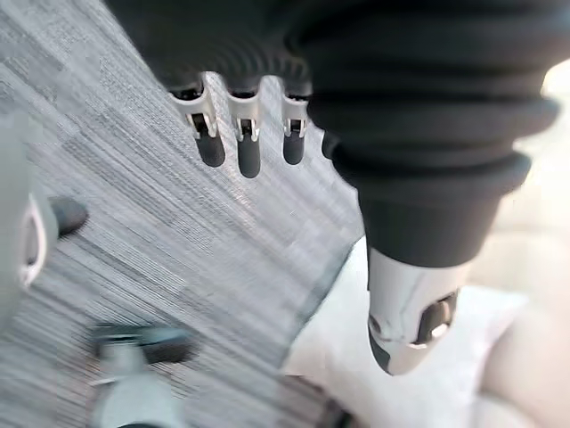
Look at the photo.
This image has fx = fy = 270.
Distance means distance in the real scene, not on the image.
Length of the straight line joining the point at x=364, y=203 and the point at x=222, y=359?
Approximately 66.0 centimetres.
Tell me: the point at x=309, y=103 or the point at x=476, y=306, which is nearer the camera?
The point at x=309, y=103.
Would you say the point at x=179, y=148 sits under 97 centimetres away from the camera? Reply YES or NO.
YES.
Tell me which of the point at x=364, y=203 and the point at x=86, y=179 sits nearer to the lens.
The point at x=364, y=203.
